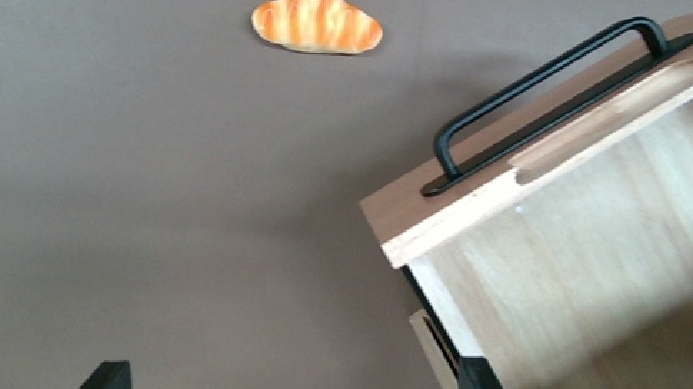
Is the drawer seen at <615, 228> positioned less than 80 centimeters from the arm's fingertips? (yes/no)
Answer:
yes
